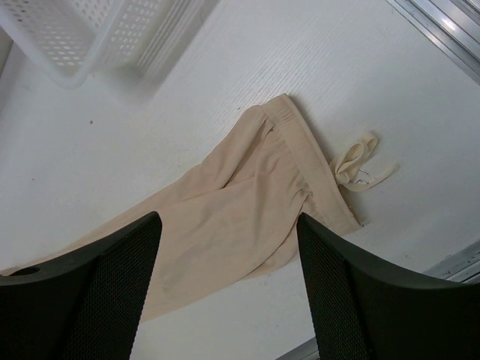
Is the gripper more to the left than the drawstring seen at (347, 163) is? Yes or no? yes
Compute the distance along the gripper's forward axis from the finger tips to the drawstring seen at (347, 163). 148 millimetres
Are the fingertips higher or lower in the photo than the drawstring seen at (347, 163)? lower
